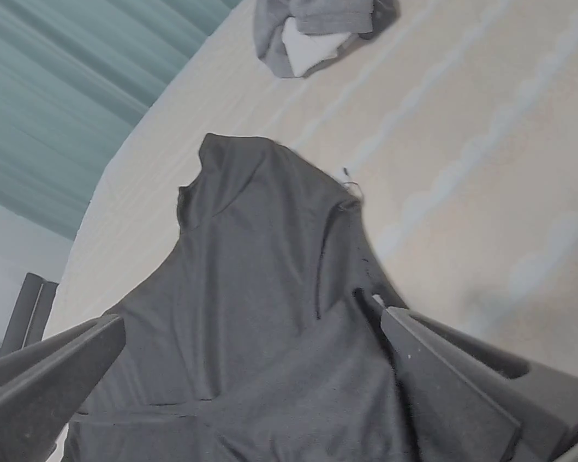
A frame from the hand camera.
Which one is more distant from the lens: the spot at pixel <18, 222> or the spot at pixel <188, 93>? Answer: The spot at pixel <18, 222>
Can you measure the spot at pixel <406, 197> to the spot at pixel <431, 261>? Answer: 1.9 inches
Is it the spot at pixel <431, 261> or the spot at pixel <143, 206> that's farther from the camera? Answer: The spot at pixel <143, 206>
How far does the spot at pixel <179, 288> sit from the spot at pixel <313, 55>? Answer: 13.0 inches
